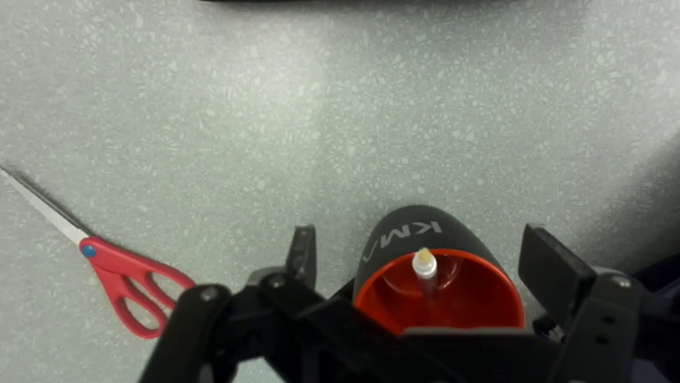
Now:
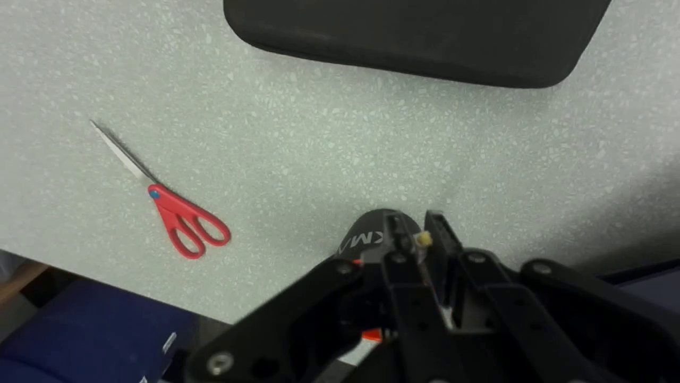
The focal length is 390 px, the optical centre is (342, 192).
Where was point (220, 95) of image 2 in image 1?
[163, 95]
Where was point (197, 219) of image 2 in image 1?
[152, 278]
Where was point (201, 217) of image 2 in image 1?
[156, 273]
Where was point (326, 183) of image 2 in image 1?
[317, 190]
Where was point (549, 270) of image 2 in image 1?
on the gripper
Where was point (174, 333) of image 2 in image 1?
out of view
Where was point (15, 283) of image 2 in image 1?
out of view
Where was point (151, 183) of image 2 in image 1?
[83, 236]
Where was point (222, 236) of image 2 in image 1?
hidden
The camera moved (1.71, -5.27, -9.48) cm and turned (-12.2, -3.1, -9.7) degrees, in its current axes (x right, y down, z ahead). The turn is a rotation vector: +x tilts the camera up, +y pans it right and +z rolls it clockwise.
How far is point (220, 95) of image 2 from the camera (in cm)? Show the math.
Match in image 1: (163, 95)
Lens distortion: small
Without the rotation = (163, 95) rotated by (12.2, 3.1, 9.7) degrees = (201, -26)
Disparity in y = -26 - 95 = -121 px
Pixels from centre = -26 - 192 = -218 px
Depth = (focal length * move down - pixels from centre * move ahead) / disparity = (390 * (-5.27) - (-218) * (-9.48)) / (-121) = (-2055.3 - 2066.64) / (-121) = -4121.94 / (-121) = 34.1 cm
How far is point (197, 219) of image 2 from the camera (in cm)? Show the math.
Match in image 1: (152, 278)
Lens distortion: small
Without the rotation = (152, 278) rotated by (12.2, 3.1, 9.7) degrees = (176, 163)
Disparity in y = 163 - 219 = -56 px
Pixels from centre = 163 - 192 = -29 px
Depth = (focal length * move down - pixels from centre * move ahead) / disparity = (390 * (-5.27) - (-29) * (-9.48)) / (-56) = (-2055.3 - 274.92) / (-56) = -2330.22 / (-56) = 41.6 cm
